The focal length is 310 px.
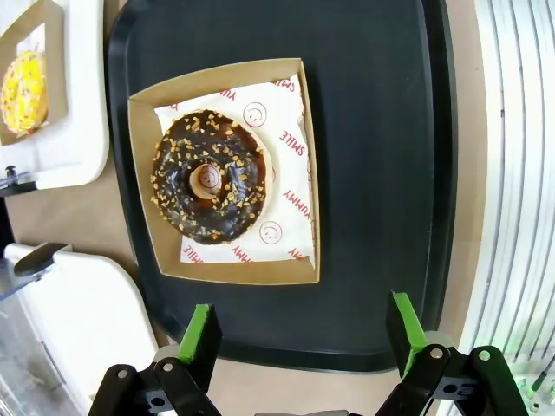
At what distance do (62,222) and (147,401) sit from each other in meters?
0.31

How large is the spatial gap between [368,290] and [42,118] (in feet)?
1.17

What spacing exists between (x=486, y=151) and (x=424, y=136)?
1.85 inches

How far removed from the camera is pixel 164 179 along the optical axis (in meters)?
0.21

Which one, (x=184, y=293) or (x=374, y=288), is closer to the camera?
(x=374, y=288)

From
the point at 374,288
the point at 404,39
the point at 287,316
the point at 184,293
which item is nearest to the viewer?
the point at 404,39

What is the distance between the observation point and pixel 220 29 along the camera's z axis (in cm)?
20.3

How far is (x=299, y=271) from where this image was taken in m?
0.23

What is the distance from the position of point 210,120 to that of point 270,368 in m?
0.23

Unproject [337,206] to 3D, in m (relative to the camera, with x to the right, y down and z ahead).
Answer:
(0.043, -0.004, 0.221)

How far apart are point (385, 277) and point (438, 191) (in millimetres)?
76

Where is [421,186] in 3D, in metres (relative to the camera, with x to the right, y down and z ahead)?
(0.099, -0.018, 0.201)

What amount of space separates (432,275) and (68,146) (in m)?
0.35

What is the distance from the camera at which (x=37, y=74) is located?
0.23 meters

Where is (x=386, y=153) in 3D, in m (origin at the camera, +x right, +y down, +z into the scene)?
(0.073, -0.040, 0.201)

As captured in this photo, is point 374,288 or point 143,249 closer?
point 374,288

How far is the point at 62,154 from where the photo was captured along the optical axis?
27.0 centimetres

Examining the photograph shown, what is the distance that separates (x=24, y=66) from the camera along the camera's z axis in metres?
0.23

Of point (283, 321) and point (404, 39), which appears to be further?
point (283, 321)

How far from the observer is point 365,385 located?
26.1cm

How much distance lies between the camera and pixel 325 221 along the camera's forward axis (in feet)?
0.74

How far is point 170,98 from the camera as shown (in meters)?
0.21

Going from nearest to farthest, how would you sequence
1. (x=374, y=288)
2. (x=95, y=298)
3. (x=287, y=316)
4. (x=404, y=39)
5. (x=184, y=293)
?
(x=404, y=39) < (x=374, y=288) < (x=287, y=316) < (x=184, y=293) < (x=95, y=298)
